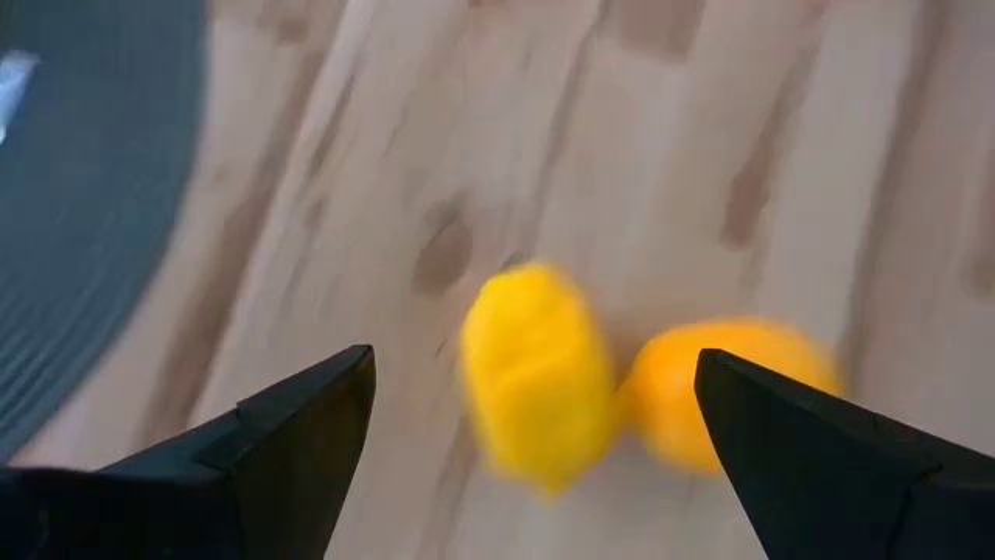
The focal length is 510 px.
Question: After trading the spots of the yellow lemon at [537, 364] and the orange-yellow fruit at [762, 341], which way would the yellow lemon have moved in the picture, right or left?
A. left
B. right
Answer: B

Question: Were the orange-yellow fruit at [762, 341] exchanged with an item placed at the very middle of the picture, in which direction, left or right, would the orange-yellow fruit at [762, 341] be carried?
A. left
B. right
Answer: A

